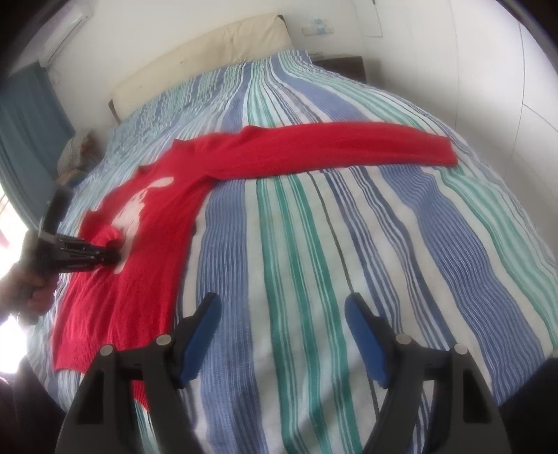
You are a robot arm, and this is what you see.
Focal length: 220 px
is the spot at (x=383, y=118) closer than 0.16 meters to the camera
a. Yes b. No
b.
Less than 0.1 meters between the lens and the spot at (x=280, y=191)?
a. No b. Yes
a.
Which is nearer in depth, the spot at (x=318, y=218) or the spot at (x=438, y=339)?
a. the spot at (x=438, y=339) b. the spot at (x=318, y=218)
a.
